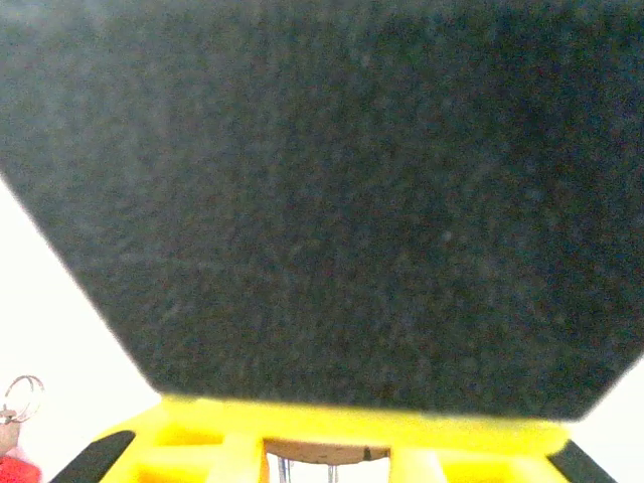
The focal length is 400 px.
What depth does the camera see the spot at pixel (x=53, y=269) at in cm? Tell me briefly.

I'd estimate 20.9 cm.

Let me know the depth of the spot at pixel (x=69, y=359). Measure in cm. Tell me briefly.

19.9 cm from the camera.

Where along the depth axis is the spot at pixel (x=87, y=389), counting from the camera in cm? Tell me briefly.

Somewhere near 19.4 cm.

